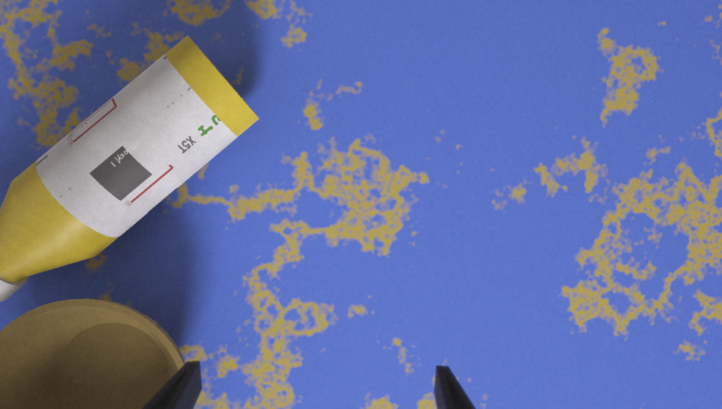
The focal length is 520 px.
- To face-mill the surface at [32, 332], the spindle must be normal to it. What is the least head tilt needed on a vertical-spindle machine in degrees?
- 65°
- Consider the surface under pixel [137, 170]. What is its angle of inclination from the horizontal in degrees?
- 30°
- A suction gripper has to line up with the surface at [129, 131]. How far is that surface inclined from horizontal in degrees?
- 4°
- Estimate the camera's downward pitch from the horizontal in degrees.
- 85°
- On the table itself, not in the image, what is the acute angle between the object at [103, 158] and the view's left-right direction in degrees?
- 40°
